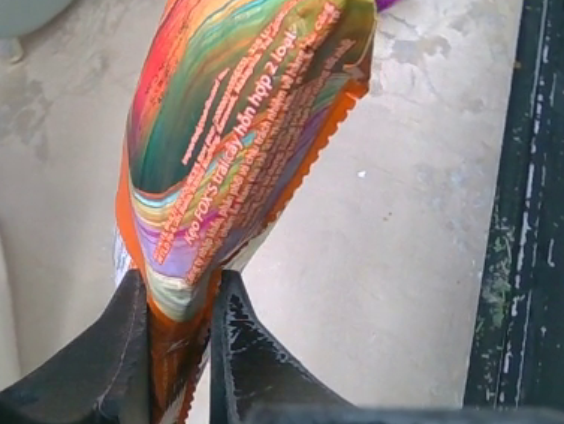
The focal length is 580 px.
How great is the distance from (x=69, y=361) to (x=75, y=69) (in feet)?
1.64

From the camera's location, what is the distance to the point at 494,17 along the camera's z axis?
1.679ft

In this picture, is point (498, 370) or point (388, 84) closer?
point (498, 370)

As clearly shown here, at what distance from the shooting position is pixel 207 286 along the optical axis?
0.371ft

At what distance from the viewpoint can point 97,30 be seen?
546mm

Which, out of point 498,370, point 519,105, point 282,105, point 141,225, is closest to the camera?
point 282,105

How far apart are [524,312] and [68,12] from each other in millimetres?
485

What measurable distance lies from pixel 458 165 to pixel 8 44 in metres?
0.42

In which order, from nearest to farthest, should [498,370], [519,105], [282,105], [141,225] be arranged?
[282,105], [141,225], [498,370], [519,105]

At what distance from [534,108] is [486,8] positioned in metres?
0.11

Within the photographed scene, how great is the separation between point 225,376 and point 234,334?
0.052ft

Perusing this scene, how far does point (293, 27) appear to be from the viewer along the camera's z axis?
0.09 m

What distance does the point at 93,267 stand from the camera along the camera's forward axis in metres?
0.45

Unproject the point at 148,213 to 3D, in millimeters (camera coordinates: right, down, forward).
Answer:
(-27, 0, 114)

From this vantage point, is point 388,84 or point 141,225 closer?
point 141,225

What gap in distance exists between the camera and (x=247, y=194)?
0.335 feet

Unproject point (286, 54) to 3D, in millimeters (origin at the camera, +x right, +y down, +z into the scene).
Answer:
(1, -25, 91)

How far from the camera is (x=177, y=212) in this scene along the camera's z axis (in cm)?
10.8

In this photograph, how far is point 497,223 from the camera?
439 millimetres

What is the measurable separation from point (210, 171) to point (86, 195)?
403 millimetres

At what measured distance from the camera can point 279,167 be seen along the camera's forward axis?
0.342ft

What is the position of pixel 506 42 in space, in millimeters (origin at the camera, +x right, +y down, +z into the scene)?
(187, -142, 501)

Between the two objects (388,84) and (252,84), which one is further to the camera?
(388,84)
